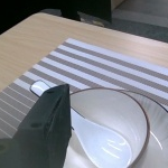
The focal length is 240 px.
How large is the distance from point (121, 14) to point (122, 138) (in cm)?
176.2

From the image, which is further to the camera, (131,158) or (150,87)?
(150,87)

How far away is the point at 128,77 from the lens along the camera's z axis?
387mm

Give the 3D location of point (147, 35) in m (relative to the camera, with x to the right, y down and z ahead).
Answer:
(0.427, -0.328, 1.605)

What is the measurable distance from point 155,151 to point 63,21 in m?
0.394

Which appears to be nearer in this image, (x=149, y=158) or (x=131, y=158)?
(x=131, y=158)

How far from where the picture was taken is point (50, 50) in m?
0.489

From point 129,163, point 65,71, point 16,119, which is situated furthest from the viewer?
point 65,71

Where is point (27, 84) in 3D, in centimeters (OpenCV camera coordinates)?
(-9.5, 0.1, 42.8)

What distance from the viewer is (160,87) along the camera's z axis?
355 mm

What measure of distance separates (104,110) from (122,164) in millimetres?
63

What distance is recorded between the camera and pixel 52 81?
1.380 ft

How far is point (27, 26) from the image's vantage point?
23.11 inches

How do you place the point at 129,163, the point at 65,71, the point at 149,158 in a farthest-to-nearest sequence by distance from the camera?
the point at 65,71, the point at 149,158, the point at 129,163

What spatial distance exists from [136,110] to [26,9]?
1.551 metres

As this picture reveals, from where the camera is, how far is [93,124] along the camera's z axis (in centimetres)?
26.8

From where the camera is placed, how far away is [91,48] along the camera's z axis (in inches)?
18.41

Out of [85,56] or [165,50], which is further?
[85,56]

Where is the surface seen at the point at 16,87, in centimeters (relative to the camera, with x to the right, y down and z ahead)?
(-11.4, 0.7, 42.7)

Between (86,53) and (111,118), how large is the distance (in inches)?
8.37

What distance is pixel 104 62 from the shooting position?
1.405 feet

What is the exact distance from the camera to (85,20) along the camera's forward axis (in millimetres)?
1778

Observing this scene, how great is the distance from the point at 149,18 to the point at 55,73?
4.936 ft
